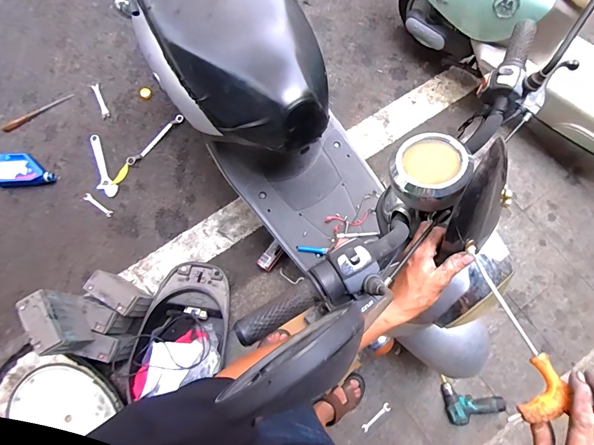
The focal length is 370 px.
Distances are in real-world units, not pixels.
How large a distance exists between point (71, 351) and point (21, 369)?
10.12 inches

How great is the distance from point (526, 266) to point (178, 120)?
157.6cm

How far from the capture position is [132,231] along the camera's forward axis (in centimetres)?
150.4

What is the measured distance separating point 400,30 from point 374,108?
426mm

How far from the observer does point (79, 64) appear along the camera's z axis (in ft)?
5.58

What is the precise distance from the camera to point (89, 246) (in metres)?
1.49

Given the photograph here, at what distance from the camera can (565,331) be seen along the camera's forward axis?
1.36 metres

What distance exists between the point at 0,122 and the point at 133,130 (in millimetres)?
517

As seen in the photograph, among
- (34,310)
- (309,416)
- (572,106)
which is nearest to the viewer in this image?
(309,416)

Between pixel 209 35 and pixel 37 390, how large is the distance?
1241 millimetres

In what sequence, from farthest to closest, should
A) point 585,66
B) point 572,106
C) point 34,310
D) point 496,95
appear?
point 585,66 → point 572,106 → point 34,310 → point 496,95

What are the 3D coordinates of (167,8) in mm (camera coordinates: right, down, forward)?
(-292, -487, 864)

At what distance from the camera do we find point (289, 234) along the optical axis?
47.19 inches

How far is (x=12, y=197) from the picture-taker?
59.91 inches

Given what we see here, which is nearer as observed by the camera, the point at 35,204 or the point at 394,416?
the point at 394,416

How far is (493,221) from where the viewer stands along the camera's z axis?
54.4 cm

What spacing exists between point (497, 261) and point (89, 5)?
208.6 centimetres

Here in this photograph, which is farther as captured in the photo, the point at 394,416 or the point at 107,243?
the point at 107,243

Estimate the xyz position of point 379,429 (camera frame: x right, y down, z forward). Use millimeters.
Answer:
(303, 748, 1305)

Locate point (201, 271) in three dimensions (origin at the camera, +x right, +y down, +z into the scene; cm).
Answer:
(-33.2, 17.3, 133.8)

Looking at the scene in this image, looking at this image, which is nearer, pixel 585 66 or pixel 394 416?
pixel 394 416

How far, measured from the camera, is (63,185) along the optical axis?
154.6 centimetres

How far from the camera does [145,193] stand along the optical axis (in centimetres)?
155.0
